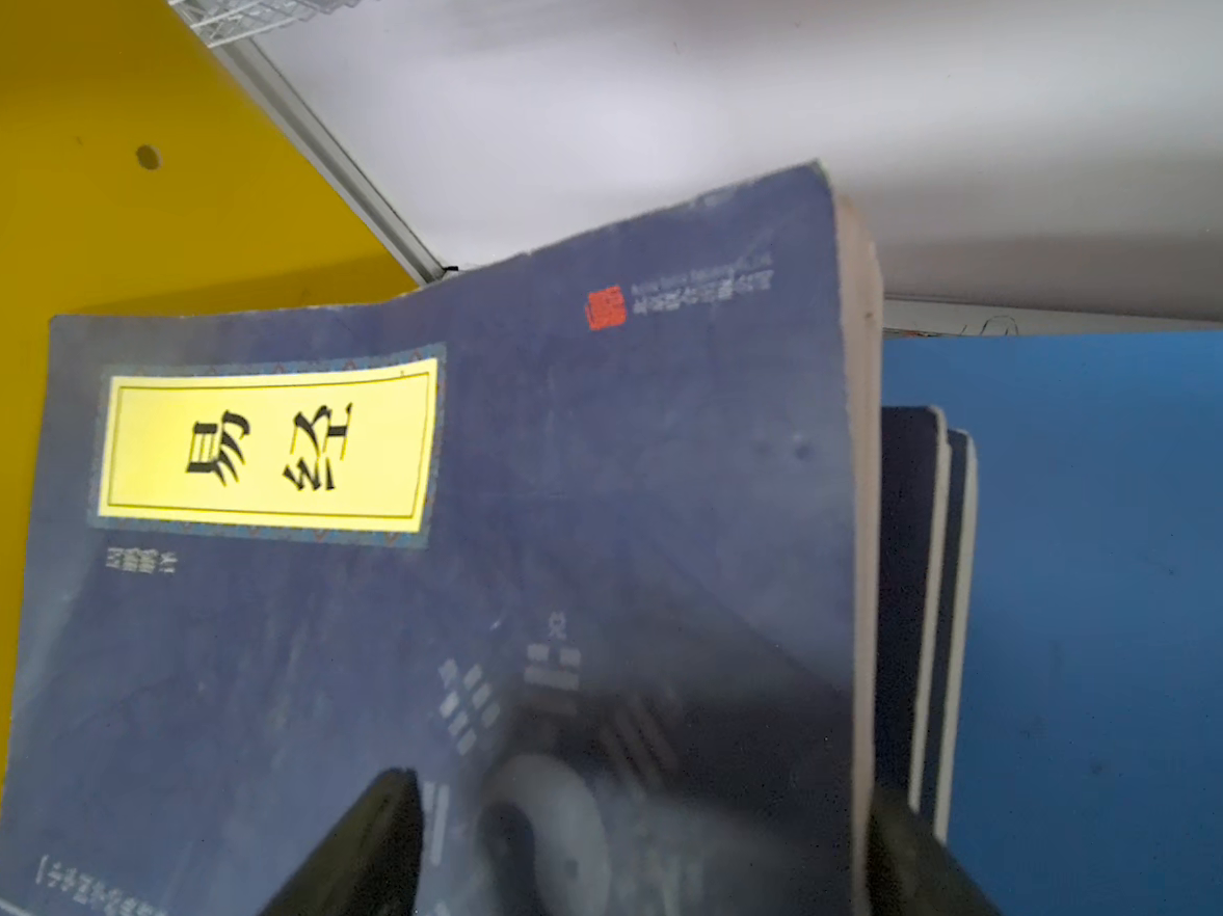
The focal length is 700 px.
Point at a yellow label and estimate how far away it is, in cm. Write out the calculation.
Position in the image: (308, 447)
Endpoints: (266, 525), (270, 373)
Size in pixels = sqrt((270 - 266)**2 + (525 - 373)**2) = 152 px
Actual size ~ 2.9 cm
Depth = focal length * actual size / size in pixels = 700 * 2.9 / 152 = 13.4 cm
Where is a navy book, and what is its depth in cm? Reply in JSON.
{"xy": [467, 533], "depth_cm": 11.0}
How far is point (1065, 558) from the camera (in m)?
0.159
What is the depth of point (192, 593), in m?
0.143
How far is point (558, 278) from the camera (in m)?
0.109
